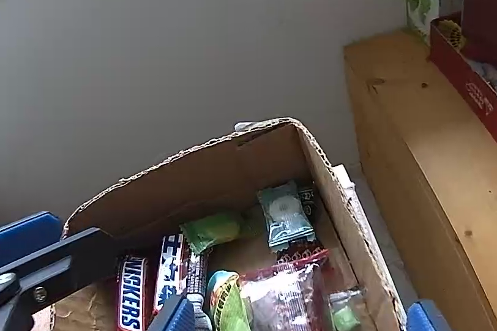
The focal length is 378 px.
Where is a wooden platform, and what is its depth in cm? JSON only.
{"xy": [479, 199], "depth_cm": 47.9}
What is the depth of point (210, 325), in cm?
19.3
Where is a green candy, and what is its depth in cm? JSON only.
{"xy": [213, 230], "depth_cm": 22.5}
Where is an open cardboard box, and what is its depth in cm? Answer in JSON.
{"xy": [344, 211], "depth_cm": 17.1}
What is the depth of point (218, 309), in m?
0.188
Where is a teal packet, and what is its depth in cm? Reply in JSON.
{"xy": [286, 211], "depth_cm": 22.0}
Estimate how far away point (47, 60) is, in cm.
50.1
